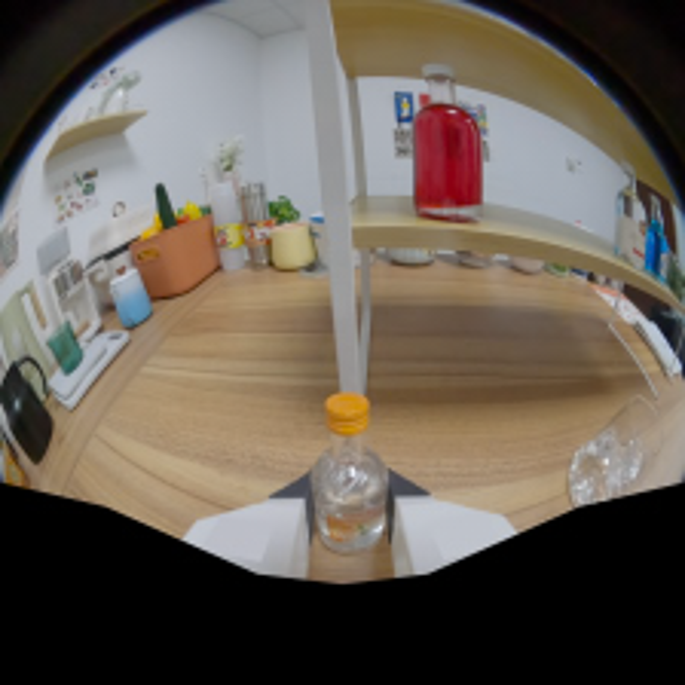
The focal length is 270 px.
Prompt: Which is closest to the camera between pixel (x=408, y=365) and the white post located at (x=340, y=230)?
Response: The white post located at (x=340, y=230) is closer to the camera.

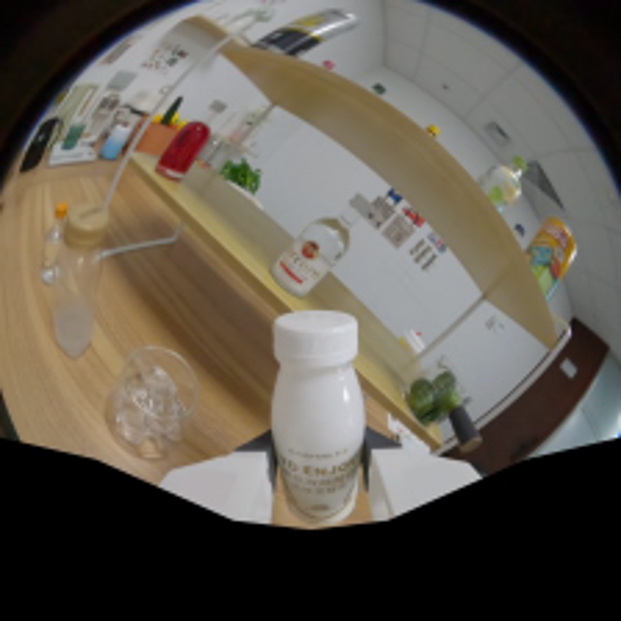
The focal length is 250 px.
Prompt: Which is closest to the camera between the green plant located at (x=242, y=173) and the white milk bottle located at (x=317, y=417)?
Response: The white milk bottle is closer to the camera.

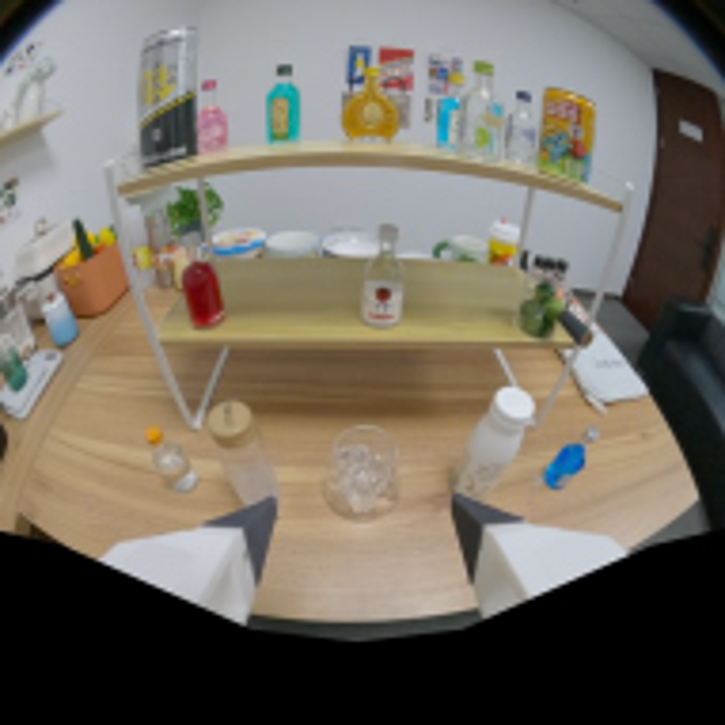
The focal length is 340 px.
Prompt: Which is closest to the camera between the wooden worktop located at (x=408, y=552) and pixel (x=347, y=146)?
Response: Pixel (x=347, y=146) is closer to the camera.

